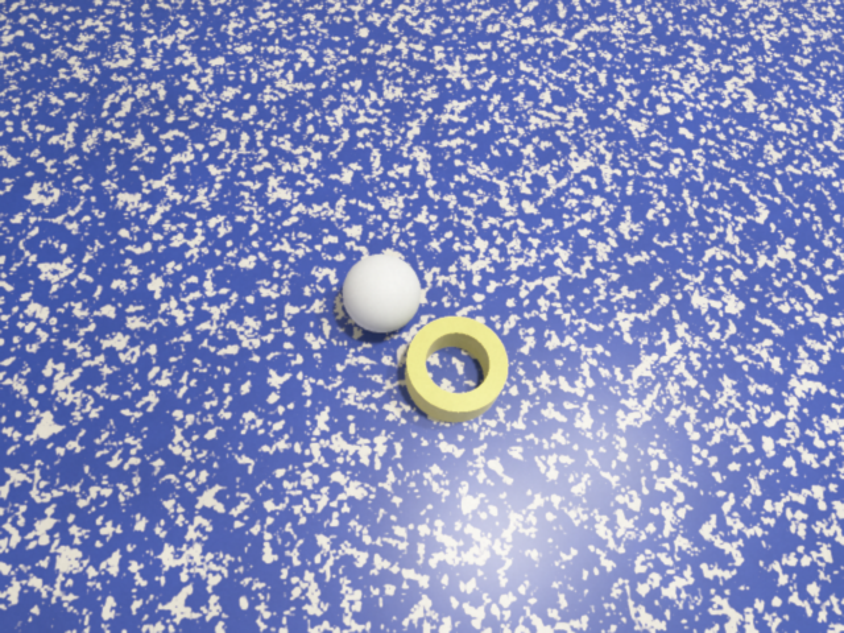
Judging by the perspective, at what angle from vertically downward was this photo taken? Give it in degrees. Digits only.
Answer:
25
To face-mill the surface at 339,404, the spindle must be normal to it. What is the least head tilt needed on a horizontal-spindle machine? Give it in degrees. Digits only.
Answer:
90
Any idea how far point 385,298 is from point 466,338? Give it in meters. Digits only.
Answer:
0.05
